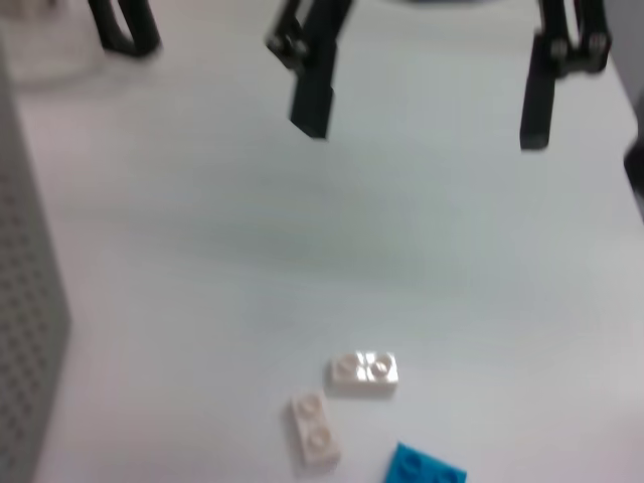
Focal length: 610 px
**Question:** With the point at 23,170 as zero, what's the depth of the point at 469,303? No need to be exact. Tell me briefly.
**Answer:** My estimate is 5 in.

**Question:** How much distance separates the camera from the point at 568,261? No need to be exact. Tell me briefly.
**Answer:** The point at 568,261 sits about 14 in away.

**Question:** Which one's nearer, the point at 56,386 or the point at 211,166? Tell me briefly.
**Answer:** The point at 56,386, by the look of it.

**Question:** Distance from the point at 211,166 to the point at 148,441? No need to be exact. Tell me briefly.
**Answer:** Roughly 7 in.

**Question:** Can you tell how far the point at 148,441 is from the camera? No need to be exact. Tell me briefly.
**Answer:** Its depth is about 11 in.

**Question:** Measure the point at 161,141 to the point at 469,303, straight line. No need to be exact. Tell me briefly.
**Answer:** roughly 9 in

